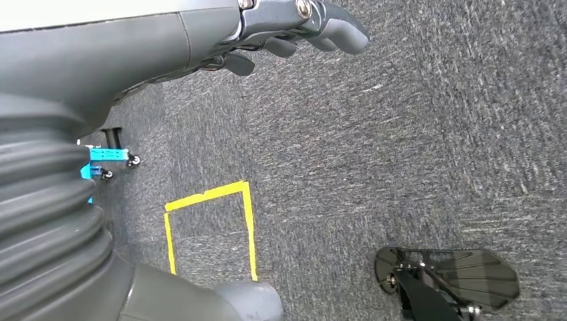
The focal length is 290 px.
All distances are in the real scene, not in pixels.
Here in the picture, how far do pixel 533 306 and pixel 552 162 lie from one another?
0.212 meters

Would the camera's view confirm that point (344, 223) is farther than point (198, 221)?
No

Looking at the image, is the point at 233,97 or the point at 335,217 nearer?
the point at 335,217

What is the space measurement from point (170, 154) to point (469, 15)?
3.093 feet

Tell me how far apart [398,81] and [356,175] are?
0.205m

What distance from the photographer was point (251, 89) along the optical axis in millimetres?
812

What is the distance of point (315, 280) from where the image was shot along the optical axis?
0.634 m

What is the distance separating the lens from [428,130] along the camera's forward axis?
52.3 centimetres

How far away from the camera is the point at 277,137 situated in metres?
0.737

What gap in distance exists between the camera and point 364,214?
58.2cm

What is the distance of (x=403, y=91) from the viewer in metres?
0.557

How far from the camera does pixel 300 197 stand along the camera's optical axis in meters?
0.678

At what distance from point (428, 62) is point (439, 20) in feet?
0.258

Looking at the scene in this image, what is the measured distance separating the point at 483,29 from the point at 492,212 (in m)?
0.308

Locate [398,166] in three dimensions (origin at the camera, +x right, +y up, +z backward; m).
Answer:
(0.215, -0.007, -0.550)

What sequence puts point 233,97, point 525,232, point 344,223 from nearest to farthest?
point 525,232 < point 344,223 < point 233,97

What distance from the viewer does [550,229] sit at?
0.413 metres

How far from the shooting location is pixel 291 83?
28.59 inches

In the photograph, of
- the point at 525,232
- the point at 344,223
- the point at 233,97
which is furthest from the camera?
the point at 233,97

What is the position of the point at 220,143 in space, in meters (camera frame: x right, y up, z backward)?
(-0.198, 0.060, -0.873)

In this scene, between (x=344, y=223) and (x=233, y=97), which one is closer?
(x=344, y=223)

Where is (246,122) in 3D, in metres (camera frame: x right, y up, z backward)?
(-0.111, 0.114, -0.813)

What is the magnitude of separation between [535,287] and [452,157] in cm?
22.1
